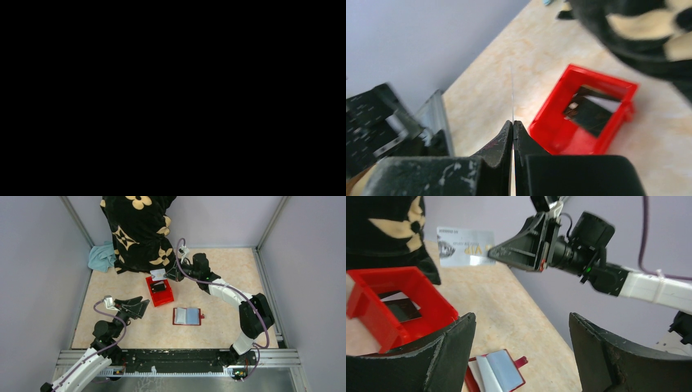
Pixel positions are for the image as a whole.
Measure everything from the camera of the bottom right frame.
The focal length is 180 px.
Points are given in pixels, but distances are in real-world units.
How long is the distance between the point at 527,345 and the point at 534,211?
643mm

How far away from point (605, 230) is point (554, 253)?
0.344ft

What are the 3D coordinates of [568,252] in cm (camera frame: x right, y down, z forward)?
(8.7, -7.9, 33.2)

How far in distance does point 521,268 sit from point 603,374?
0.242 m

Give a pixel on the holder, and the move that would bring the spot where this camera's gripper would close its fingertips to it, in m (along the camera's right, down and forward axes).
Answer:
(495, 372), offset (-0.062, 0.162, 0.256)

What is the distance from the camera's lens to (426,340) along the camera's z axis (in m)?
0.088

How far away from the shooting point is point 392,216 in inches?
12.71

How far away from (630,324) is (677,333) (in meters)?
0.362

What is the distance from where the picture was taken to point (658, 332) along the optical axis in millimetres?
684

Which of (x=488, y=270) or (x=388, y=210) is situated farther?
(x=488, y=270)

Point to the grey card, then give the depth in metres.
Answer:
(464, 247), 0.259 metres

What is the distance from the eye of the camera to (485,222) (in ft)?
2.463

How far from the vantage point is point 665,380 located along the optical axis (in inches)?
2.04

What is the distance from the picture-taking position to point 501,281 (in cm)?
81.1

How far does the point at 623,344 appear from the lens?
3.25 inches

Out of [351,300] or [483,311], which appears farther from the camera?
[483,311]

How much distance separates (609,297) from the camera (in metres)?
0.781

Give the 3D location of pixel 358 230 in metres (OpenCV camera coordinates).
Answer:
(-0.278, -0.108, 0.296)

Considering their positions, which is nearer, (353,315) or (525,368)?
(353,315)
